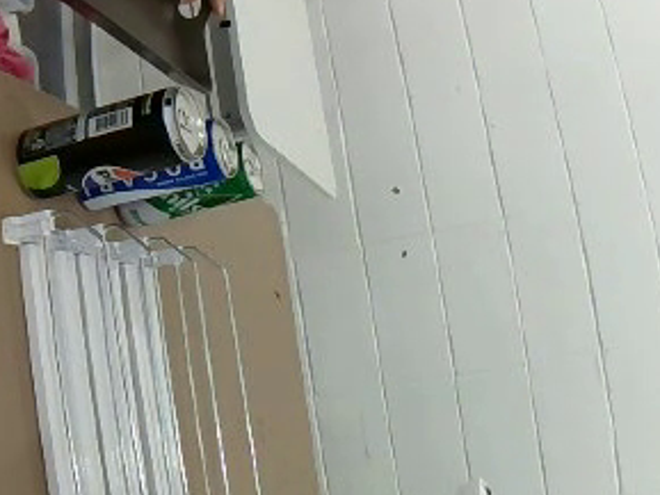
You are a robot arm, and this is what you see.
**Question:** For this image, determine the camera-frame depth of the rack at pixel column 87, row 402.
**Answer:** Looks like 60.8 centimeters.

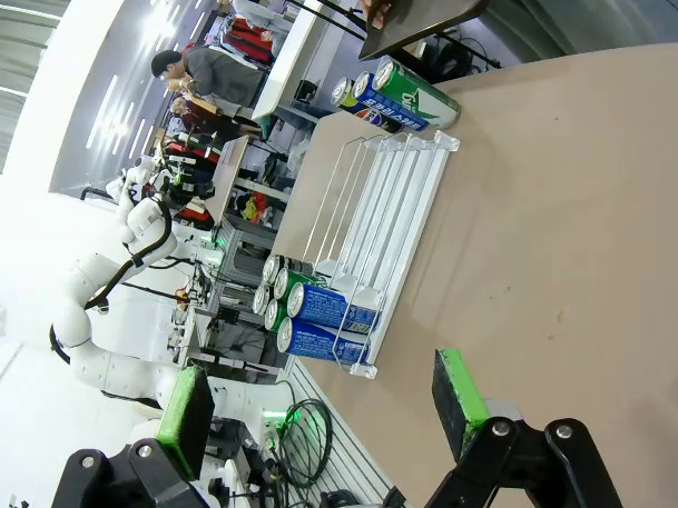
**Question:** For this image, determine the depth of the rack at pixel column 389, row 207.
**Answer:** Looks like 67.5 centimeters.

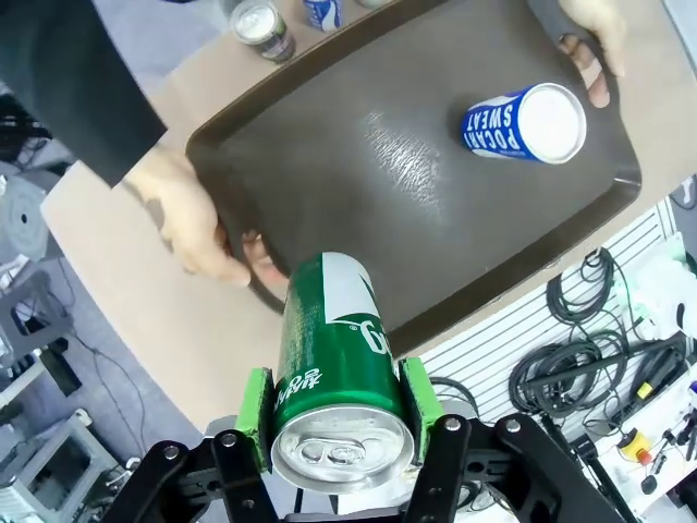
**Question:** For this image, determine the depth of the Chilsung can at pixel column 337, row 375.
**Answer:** Looks like 12.5 centimeters.

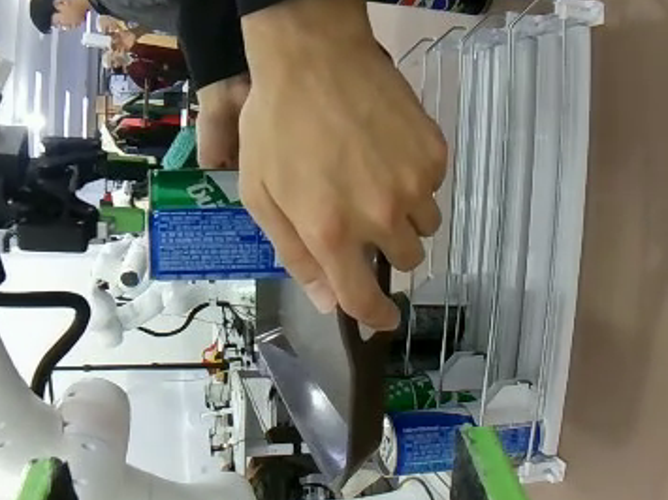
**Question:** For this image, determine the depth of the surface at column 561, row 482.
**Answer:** Looks like 52.0 centimeters.

